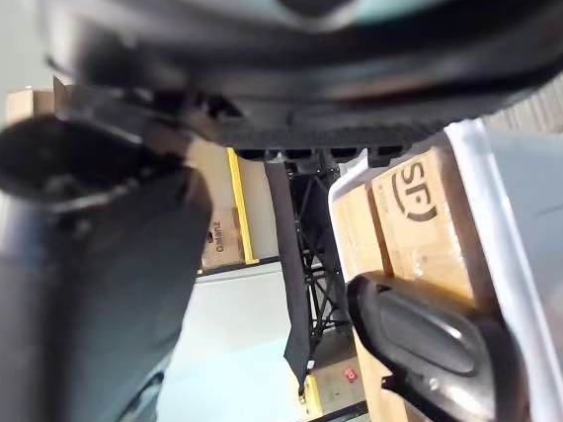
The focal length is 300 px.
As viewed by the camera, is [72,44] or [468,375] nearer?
[72,44]

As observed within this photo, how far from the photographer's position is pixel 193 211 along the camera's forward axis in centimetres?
6.1

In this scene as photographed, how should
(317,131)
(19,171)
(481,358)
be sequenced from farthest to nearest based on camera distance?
(481,358), (317,131), (19,171)

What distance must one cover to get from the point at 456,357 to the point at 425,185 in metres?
0.172

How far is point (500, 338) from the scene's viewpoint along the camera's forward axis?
241 millimetres

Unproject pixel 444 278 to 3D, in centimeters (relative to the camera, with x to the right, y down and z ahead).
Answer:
(17.7, 7.3, 31.3)

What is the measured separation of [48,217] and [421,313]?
0.343m

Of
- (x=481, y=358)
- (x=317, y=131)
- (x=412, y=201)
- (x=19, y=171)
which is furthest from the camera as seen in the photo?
(x=412, y=201)

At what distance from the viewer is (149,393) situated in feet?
0.232

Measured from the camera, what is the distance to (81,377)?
4.9 cm

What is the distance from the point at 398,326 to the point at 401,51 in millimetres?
363

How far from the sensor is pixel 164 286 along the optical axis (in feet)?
0.204

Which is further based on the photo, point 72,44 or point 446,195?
point 446,195

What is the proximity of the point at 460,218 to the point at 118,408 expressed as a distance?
1.018 feet

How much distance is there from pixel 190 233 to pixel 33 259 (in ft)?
0.089

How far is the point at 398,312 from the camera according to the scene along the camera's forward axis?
34.4 centimetres

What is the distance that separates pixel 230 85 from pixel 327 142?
31 millimetres

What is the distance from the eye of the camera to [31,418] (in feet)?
0.149

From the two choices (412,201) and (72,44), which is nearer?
(72,44)

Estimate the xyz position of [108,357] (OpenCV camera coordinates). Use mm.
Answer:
(-31, 26, 54)

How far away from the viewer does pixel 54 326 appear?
42 millimetres

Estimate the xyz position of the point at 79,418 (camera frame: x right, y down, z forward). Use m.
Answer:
(-0.035, 0.036, 0.051)

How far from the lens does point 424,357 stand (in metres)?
0.314
